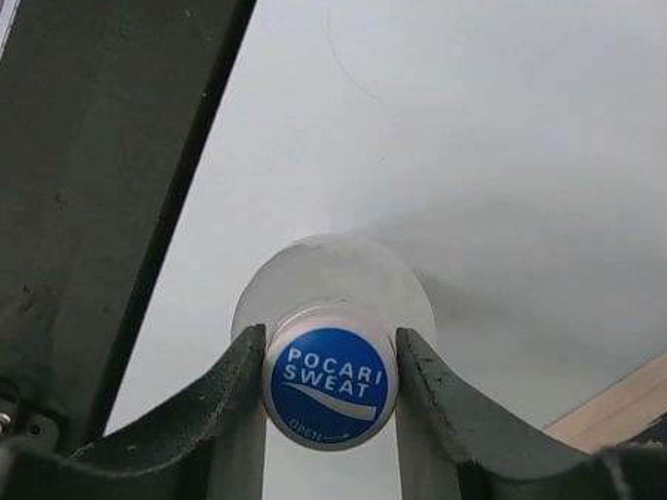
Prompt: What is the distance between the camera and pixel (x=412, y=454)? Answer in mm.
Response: Approx. 111mm.

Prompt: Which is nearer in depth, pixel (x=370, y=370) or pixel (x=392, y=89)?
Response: Pixel (x=370, y=370).

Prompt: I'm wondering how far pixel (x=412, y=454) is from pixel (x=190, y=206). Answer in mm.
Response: Approx. 250mm.

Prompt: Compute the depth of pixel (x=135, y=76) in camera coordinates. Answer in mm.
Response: Approx. 333mm.

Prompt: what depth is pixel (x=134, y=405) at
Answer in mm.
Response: Approx. 336mm.

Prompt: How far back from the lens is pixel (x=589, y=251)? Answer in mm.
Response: Approx. 317mm.

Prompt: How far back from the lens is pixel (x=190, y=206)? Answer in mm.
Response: Approx. 333mm.

